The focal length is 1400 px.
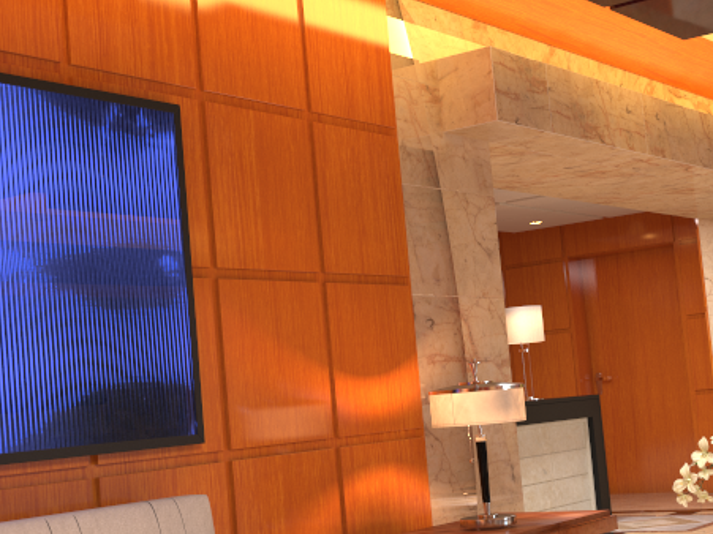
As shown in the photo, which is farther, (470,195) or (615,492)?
(615,492)

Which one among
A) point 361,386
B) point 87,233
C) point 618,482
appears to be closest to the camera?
point 87,233

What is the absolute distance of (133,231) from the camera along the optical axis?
569cm

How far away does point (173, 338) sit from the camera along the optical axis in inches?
228

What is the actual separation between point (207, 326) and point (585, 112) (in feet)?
11.8

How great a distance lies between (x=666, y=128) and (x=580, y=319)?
20.8ft

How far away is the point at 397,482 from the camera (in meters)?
7.10

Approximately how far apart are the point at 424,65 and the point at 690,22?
1.61m

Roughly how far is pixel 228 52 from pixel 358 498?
2225 millimetres

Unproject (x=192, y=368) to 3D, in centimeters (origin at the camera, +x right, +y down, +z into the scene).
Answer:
(-69, 43, 587)

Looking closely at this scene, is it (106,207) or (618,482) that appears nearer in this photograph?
(106,207)

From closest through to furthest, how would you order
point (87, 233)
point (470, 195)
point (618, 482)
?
point (87, 233)
point (470, 195)
point (618, 482)

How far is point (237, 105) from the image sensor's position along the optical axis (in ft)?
21.2

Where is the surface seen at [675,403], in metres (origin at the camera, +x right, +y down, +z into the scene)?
(3.48, 1.49, 15.38)

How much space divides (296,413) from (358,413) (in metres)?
0.49

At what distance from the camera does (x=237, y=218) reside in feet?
20.8

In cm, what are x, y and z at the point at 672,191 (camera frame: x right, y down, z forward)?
(256, -61, 1141)

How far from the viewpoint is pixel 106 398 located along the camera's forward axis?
215 inches

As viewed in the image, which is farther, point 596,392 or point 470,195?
point 596,392

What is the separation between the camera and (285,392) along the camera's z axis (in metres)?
6.45

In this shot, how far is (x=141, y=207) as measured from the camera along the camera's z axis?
18.9 feet

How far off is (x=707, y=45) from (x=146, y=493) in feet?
24.8

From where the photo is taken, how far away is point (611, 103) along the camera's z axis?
9.07 m
